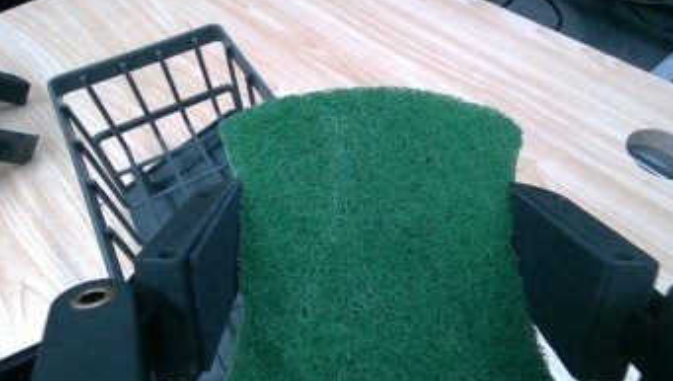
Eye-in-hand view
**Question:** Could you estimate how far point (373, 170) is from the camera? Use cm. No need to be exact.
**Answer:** It's about 9 centimeters away.

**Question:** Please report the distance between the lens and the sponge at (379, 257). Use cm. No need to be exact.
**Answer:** It's 8 centimeters away.

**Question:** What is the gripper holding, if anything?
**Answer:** It is holding a green scouring pad between its two fingers.

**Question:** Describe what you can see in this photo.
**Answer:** A green, rough-textured scouring pad is held between two black gripper fingers above a light wood-grain table. Behind it on the table is a dark plastic basket with open, slatted sides. A dark rounded object sits near the right edge, and part of a dark floor with cables shows at the top right.

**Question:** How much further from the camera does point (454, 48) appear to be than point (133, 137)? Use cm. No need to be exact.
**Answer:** 6 centimeters, approximately.

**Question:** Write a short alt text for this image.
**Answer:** Gripper holding green scouring pad near dark basket

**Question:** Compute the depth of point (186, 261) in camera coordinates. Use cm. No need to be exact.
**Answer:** 7 centimeters.

